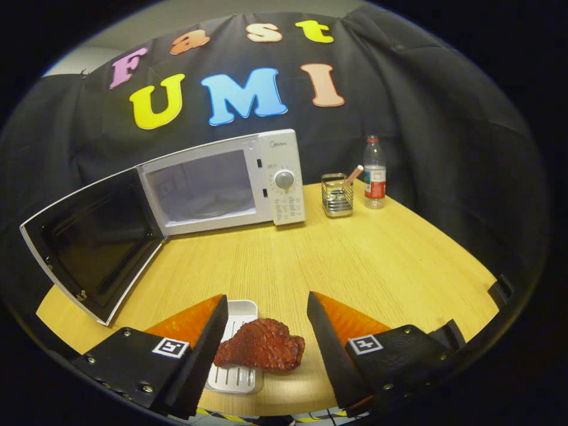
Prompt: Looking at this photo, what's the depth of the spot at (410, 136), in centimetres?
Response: I'd estimate 58 centimetres.

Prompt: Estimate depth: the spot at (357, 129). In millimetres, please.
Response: The spot at (357, 129) sits about 752 millimetres away.

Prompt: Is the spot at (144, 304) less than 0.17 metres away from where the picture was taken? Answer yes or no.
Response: no

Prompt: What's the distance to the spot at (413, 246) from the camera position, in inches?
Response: Roughly 13 inches.

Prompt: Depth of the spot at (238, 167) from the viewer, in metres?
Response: About 0.45 metres.

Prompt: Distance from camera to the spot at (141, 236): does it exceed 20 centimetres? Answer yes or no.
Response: yes

